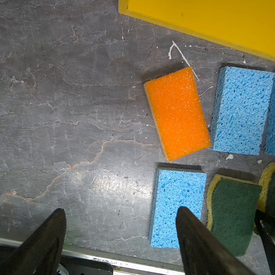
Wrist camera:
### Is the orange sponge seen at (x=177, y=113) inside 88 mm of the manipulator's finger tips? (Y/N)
N.

